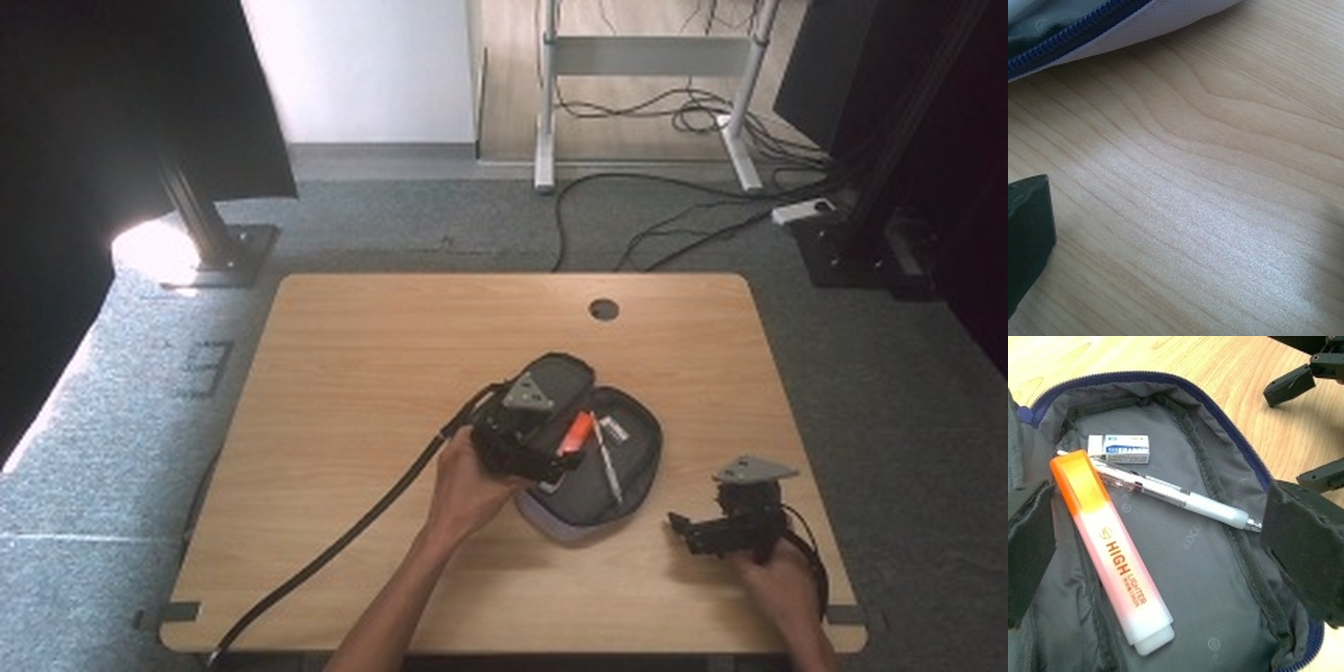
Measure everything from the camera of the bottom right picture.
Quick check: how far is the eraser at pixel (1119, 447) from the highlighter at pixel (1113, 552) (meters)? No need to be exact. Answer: 0.08 m
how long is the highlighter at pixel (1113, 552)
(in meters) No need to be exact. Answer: 0.12 m
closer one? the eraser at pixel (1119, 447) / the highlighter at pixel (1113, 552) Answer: The highlighter
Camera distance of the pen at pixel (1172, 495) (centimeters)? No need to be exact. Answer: 20 cm
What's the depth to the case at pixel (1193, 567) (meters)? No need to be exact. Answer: 0.18 m
